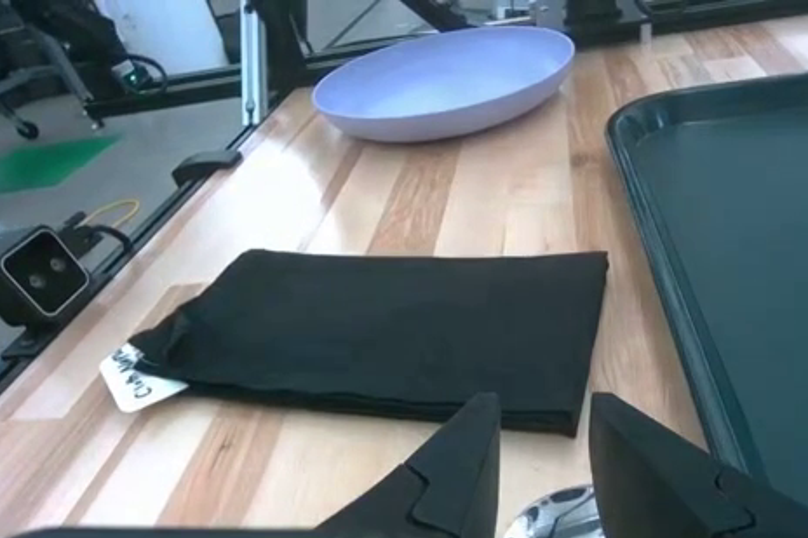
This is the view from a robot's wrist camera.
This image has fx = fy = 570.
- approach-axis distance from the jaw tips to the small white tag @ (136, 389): 149 millimetres
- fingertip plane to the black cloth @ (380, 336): 169 millimetres
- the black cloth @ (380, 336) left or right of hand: Left
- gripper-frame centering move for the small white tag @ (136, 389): Left 184 millimetres; down 75 millimetres
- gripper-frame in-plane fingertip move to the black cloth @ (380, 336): Left 66 millimetres; down 55 millimetres
